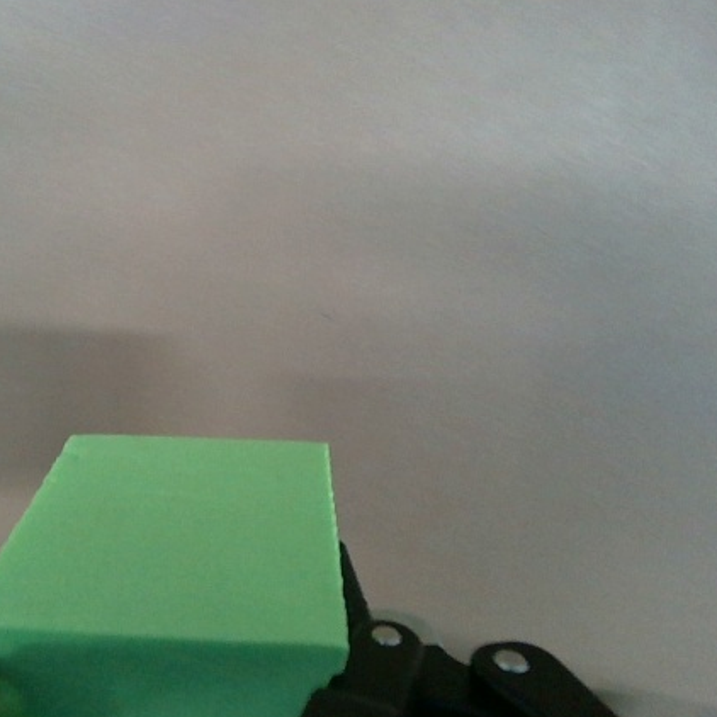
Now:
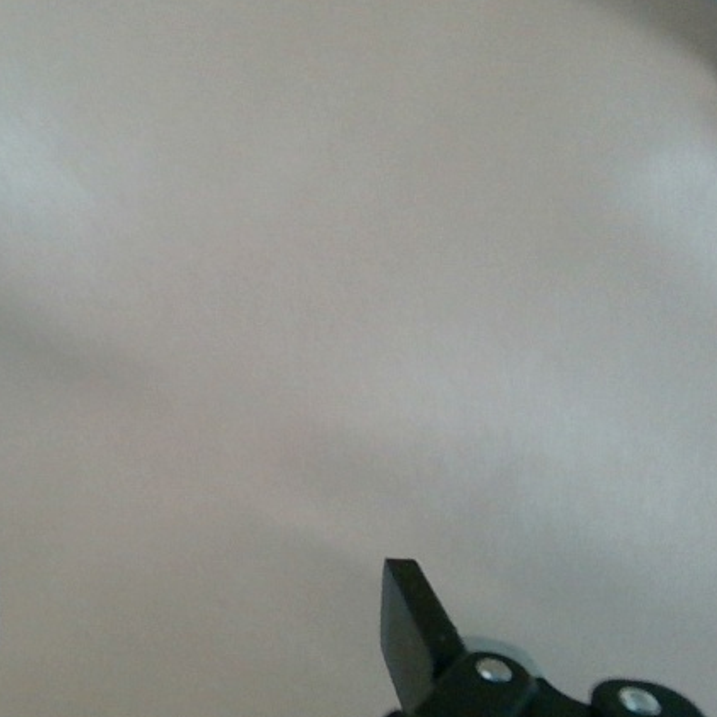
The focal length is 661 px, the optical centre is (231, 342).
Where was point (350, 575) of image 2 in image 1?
[514, 198]
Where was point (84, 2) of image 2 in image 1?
out of view
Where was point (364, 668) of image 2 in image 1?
[559, 340]
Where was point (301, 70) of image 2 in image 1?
out of view
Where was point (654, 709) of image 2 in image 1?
on the gripper
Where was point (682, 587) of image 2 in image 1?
out of view
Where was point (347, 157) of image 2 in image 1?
out of view
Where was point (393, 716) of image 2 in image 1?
on the gripper
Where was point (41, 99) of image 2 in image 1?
out of view
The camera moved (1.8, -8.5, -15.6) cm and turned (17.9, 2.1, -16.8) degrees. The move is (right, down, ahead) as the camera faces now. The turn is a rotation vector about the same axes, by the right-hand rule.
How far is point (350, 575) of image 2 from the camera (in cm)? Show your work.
In image 1: (514, 198)
Lens distortion: small
With the camera's turn undone = (514, 198) rotated by (-17.9, -2.1, 16.8) degrees = (485, 488)
Parallax in x = 485 - 350 = 135 px
Pixels from centre = 485 - 231 = 254 px
Depth = (focal length * move right - pixels from centre * move ahead) / parallax = (661 * 1.8 - 254 * (-15.6)) / 135 = (1189.8 - (-3962.4)) / 135 = 5152.2 / 135 = 38.2 cm
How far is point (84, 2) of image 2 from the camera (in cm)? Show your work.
In image 1: out of view, so can't triangulate
Depth ~ 36.8 cm
